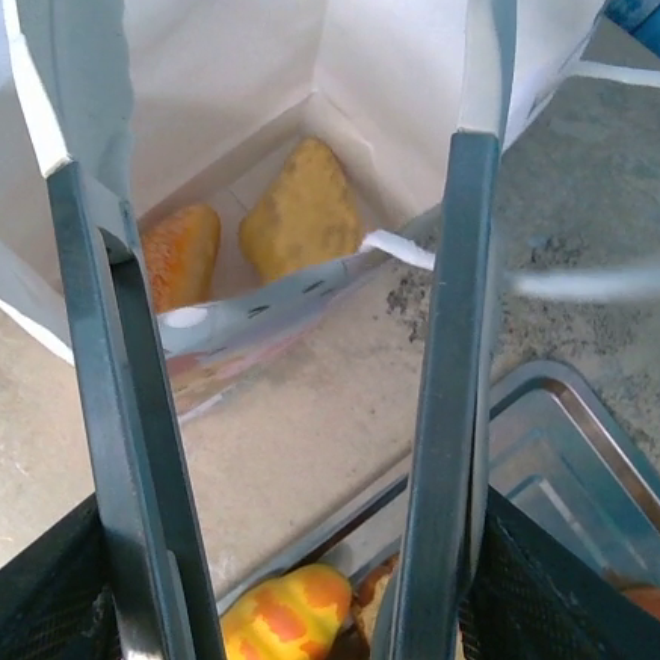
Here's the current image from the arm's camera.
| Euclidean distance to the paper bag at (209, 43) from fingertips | 25.1 cm |
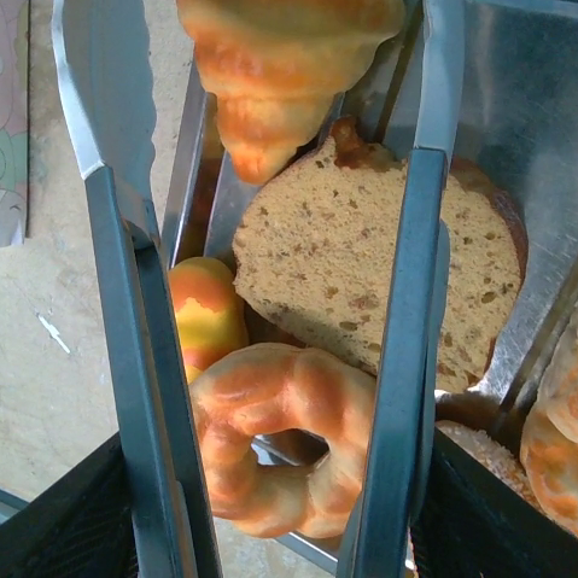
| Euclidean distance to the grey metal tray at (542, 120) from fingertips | 14.9 cm |
